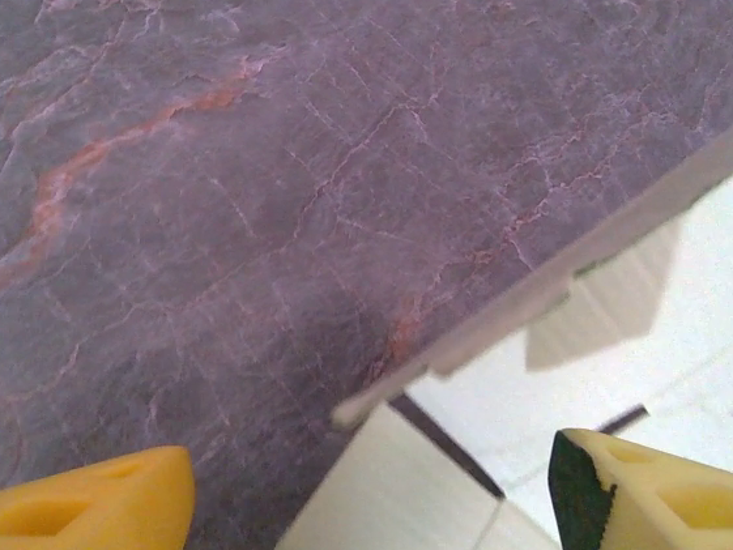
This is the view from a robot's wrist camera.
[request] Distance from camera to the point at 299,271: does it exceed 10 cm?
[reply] yep
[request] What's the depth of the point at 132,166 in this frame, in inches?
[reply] The estimated depth of the point at 132,166 from the camera is 6.0 in.
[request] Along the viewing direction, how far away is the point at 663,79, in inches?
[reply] Along the camera's viewing axis, the point at 663,79 is 10.3 in out.
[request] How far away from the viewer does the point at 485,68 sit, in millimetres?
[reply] The distance between the lens and the point at 485,68 is 216 mm.
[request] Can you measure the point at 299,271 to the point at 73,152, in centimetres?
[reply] The segment joining the point at 299,271 and the point at 73,152 has a length of 7.4 cm.
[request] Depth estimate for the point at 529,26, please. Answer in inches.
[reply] The point at 529,26 sits 9.1 in from the camera.
